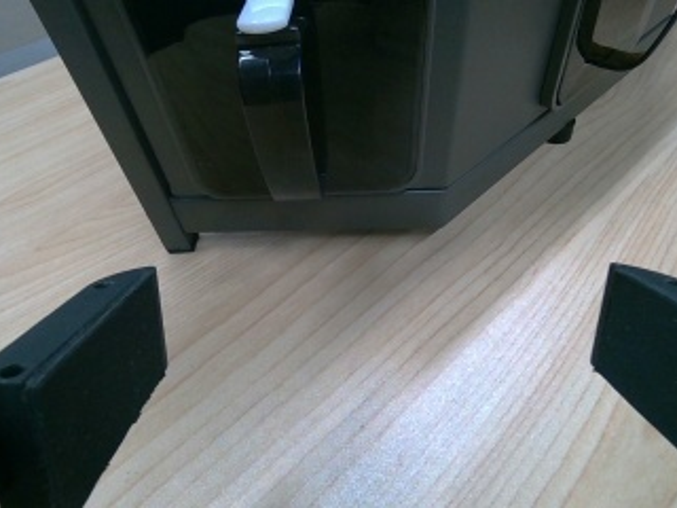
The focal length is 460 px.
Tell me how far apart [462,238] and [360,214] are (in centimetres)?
4.7

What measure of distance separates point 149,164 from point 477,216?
13.9 cm

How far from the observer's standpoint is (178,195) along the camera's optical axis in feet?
0.600

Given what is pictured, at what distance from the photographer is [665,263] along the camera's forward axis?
180mm

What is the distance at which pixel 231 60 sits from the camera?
133 mm

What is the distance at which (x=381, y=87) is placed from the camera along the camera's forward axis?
141 mm

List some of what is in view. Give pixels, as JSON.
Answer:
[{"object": "rack", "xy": [303, 208]}]

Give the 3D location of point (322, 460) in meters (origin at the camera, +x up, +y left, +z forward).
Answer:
(-0.063, 0.005, 0.139)

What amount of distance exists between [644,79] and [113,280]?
12.61 inches

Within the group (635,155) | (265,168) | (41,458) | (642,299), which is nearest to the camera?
(41,458)

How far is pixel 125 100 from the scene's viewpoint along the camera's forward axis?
0.489 ft

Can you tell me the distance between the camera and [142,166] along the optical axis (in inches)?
6.61

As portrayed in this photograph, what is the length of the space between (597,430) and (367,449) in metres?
0.069

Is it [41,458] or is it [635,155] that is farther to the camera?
[635,155]

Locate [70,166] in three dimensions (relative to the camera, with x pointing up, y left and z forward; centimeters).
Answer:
(5.3, 16.2, 27.3)

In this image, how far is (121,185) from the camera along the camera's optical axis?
253 mm

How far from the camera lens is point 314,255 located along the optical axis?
201mm

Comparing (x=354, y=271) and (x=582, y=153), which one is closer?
(x=354, y=271)
